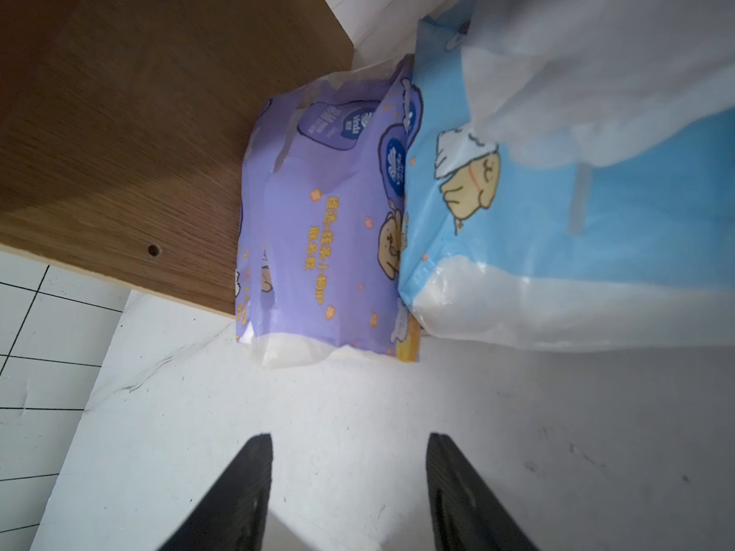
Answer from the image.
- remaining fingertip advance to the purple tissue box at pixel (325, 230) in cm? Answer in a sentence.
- Looking down the gripper's axis, the fingertips are behind the purple tissue box at pixel (325, 230) by 7 centimeters.
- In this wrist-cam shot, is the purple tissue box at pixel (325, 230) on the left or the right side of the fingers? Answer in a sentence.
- With respect to the fingers, the purple tissue box at pixel (325, 230) is located on the left.
